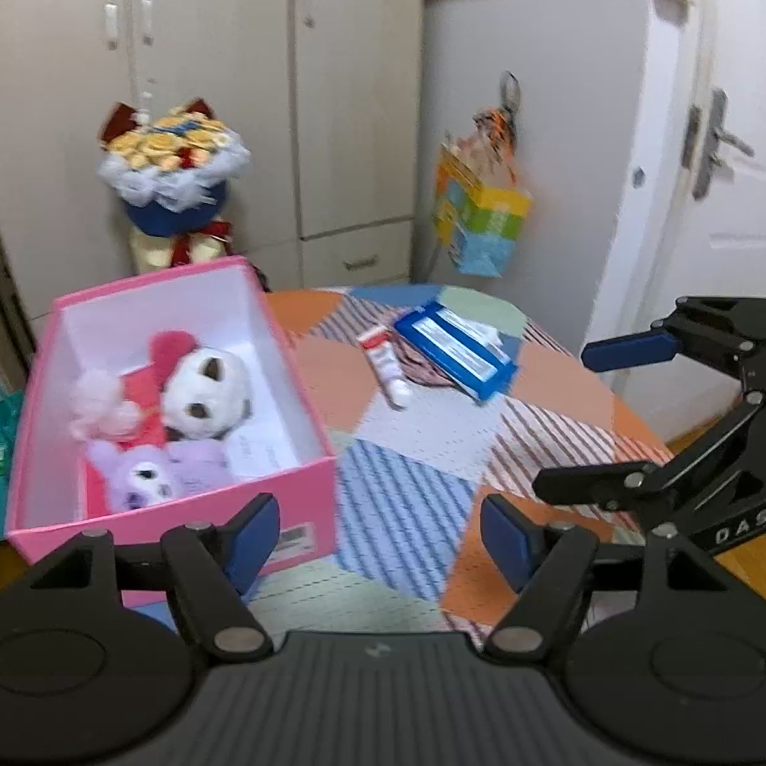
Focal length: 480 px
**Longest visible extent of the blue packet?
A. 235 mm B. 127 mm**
B.

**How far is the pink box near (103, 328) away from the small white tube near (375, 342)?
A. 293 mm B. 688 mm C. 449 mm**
A.

